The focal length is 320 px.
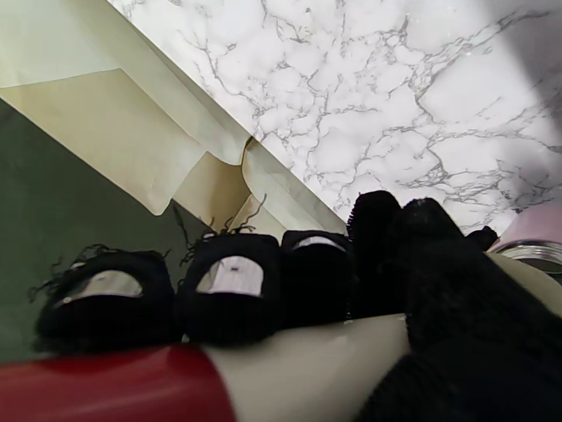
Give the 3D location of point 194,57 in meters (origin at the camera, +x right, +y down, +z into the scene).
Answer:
(-0.109, -0.193, 0.406)

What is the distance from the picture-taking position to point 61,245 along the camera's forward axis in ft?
1.480

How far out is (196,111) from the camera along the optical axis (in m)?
0.565

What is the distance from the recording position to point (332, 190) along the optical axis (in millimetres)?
514

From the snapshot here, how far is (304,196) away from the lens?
0.695 metres

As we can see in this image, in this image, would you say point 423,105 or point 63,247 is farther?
point 63,247

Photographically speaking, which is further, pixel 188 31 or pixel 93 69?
pixel 93 69

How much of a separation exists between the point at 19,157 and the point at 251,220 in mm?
375

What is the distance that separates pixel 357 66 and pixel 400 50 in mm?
44

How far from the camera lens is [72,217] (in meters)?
0.460

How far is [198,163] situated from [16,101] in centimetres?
26.0

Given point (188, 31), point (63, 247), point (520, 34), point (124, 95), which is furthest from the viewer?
point (124, 95)

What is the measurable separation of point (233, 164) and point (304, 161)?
0.194 metres

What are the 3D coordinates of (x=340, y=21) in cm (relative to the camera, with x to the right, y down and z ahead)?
(5.1, -16.0, 27.1)

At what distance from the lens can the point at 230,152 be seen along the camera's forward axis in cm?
61.4

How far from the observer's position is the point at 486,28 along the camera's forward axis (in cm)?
21.9

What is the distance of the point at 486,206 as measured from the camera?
0.365 meters

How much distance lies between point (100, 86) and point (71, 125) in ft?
0.244

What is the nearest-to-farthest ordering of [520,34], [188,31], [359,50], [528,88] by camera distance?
[520,34] < [528,88] < [359,50] < [188,31]

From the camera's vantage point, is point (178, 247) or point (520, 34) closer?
point (520, 34)

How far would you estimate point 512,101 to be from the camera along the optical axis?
0.251 meters

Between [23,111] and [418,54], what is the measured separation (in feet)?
1.562

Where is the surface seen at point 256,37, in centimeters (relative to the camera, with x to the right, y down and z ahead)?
(-2.5, -17.7, 33.0)
